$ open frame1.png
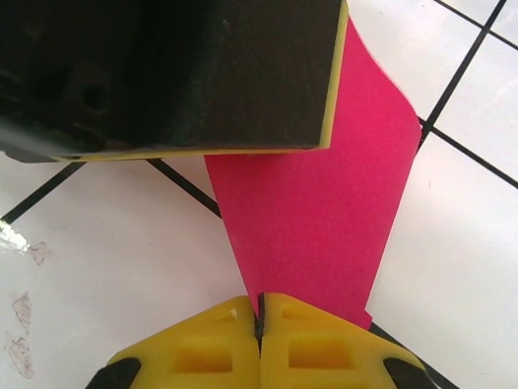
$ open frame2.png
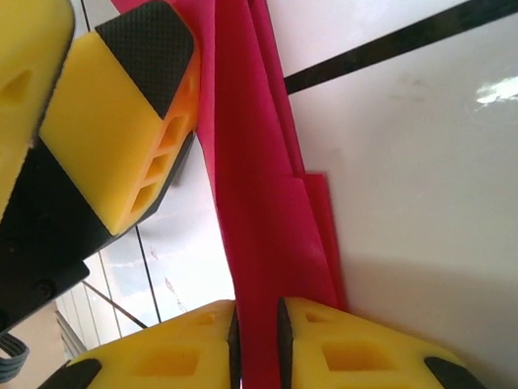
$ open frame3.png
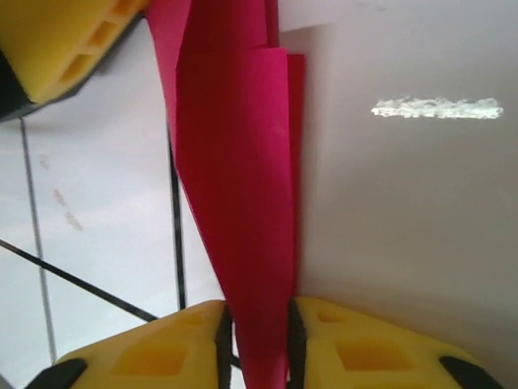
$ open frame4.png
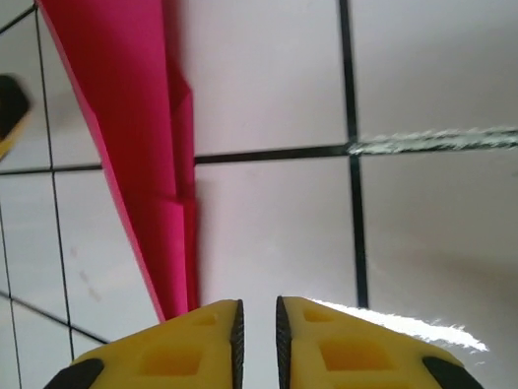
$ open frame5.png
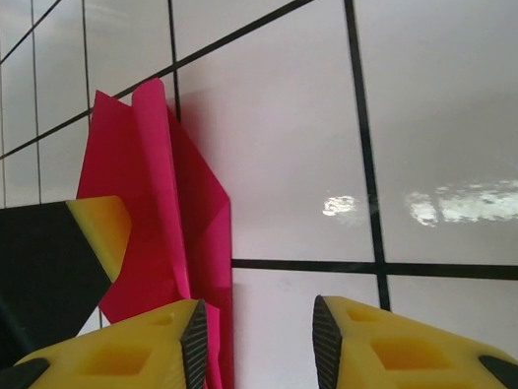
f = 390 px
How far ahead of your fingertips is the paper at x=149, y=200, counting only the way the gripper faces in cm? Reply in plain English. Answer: Around 9.3 cm forward.
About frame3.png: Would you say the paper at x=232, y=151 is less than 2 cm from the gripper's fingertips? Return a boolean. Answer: false
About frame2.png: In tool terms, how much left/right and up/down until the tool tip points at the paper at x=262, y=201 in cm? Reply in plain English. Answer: The move is 0.0 cm to the right and 2.5 cm up.
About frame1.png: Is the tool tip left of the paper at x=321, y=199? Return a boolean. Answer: true
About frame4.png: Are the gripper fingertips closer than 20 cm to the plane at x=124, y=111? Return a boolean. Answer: true
